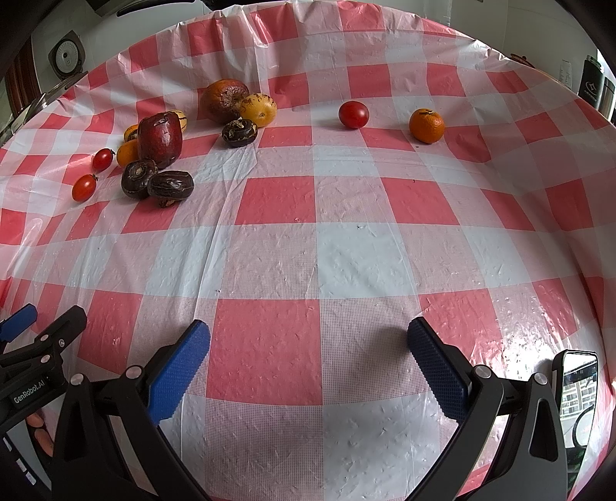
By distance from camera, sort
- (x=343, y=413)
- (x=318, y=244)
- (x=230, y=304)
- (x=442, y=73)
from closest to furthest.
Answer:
1. (x=343, y=413)
2. (x=230, y=304)
3. (x=318, y=244)
4. (x=442, y=73)

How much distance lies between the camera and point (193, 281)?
5.23 inches

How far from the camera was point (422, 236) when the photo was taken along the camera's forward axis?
0.152 m

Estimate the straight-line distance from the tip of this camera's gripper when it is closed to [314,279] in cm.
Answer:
2.4

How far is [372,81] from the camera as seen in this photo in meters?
0.250

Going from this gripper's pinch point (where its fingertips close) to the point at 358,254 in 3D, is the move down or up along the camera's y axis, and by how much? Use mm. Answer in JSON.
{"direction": "up", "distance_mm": 37}

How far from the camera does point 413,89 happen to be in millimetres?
245

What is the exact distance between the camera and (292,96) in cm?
27.9

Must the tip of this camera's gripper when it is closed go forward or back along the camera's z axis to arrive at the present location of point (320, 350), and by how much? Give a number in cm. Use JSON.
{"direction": "back", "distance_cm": 1.9}

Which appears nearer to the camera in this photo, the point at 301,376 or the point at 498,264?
the point at 301,376

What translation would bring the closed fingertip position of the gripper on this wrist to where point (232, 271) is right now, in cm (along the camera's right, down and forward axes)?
(-4.8, -2.7, 0.8)

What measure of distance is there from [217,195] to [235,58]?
0.219 m

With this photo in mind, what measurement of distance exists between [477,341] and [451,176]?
0.168m

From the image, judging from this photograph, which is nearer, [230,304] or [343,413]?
[343,413]

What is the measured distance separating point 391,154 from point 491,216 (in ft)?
0.386

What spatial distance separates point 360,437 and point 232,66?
0.395 m

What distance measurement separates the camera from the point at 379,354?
4.22 inches

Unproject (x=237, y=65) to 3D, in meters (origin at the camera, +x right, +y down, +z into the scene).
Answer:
(-0.097, -0.257, 0.234)

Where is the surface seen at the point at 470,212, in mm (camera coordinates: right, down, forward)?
(139, -38, 170)

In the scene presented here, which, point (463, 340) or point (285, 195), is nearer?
point (463, 340)

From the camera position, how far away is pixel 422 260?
0.460 feet

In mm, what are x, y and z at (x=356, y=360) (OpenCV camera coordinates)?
(23, 51, 106)

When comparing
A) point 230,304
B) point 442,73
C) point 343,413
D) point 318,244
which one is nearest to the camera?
point 343,413

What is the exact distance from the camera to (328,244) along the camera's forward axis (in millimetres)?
149

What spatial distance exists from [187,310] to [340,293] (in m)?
0.088

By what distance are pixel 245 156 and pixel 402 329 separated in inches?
8.12

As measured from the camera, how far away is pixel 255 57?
0.225 m
